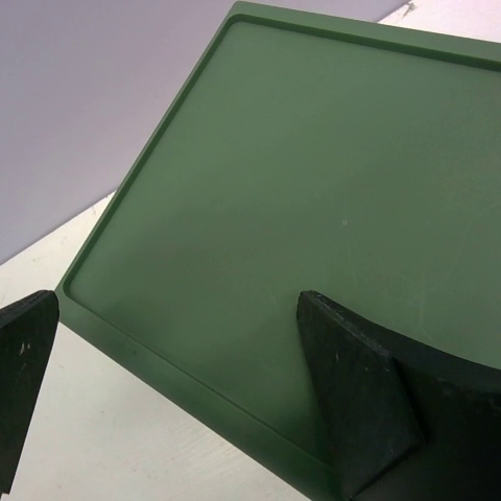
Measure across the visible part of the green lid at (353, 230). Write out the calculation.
True size ≈ 18.4 cm
Endpoints: (224, 435), (473, 41)
Size in the image = √((473 − 224)² + (435 − 41)²) = 466 px
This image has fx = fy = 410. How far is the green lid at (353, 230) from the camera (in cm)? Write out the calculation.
Distance = focal length × true size / size in the image = 410 × 18.4 / 466 = 16.2 cm
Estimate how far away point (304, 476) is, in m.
0.134
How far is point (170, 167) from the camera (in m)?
0.191
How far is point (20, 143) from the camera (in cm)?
35.3
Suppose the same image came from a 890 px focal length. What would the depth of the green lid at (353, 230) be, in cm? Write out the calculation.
Distance = focal length × true size / size in the image = 890 × 18.4 / 466 = 35.1 cm
